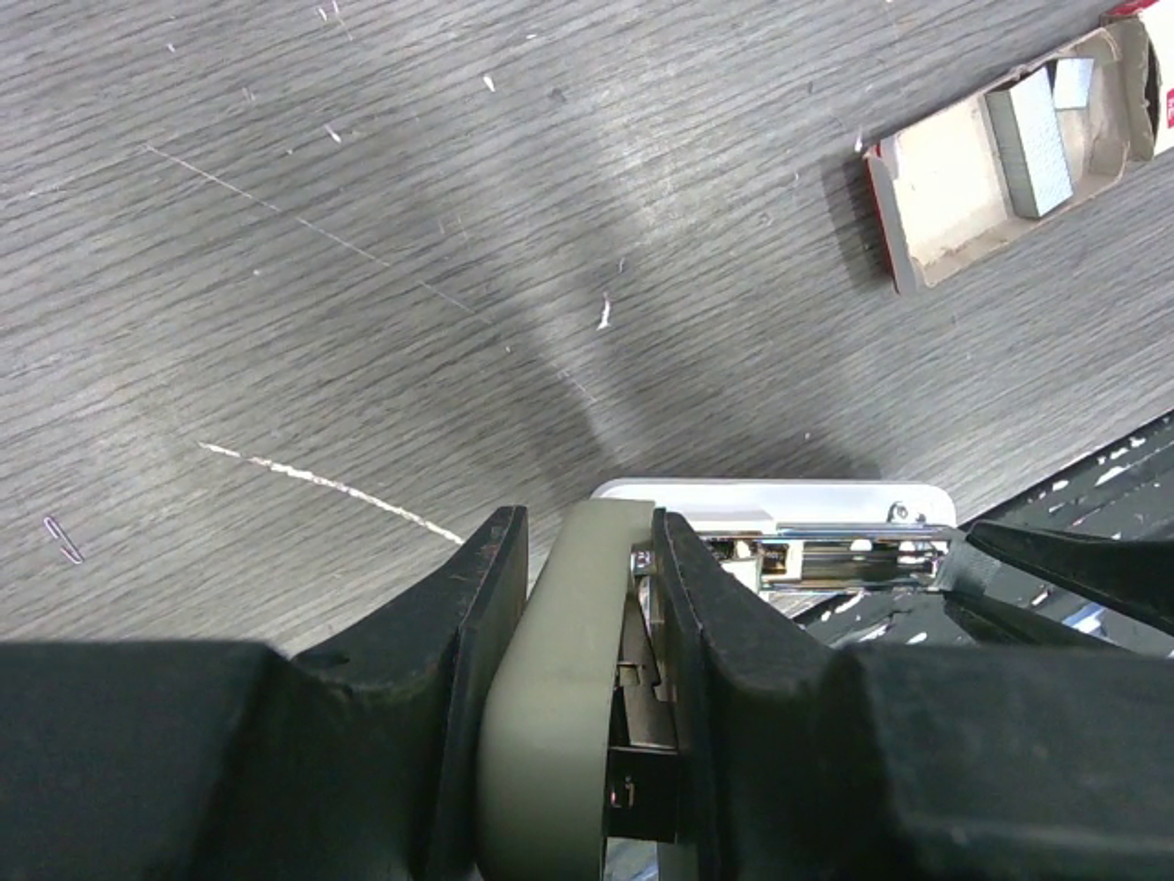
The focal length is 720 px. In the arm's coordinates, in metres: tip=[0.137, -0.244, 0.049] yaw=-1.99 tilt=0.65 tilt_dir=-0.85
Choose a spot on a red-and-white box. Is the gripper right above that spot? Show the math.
Red-and-white box: pixel (936, 173)
Going straight down, the gripper lands at: (531, 466)
Offset right in the picture ≈ 0.111 m
Offset up in the picture ≈ 0.075 m
Picture right, in the arm's axes = (cos(yaw), sin(yaw)) = (cos(-1.99), sin(-1.99)) = (-0.407, -0.913)
Picture up, in the arm's axes = (-sin(yaw), cos(yaw)) = (0.913, -0.407)
Move = offset right * picture right + offset up * picture up = 0.111 * (-0.407, -0.913) + 0.075 * (0.913, -0.407) = (0.023, -0.132) m
New position = tip + move = (0.137, -0.244) + (0.023, -0.132) = (0.160, -0.376) m
Length of the move = sqrt(0.023^2 + (-0.132)^2) = 0.134 m
Lined up (within 0.02 m)? 0.134 >= 0.02, so no
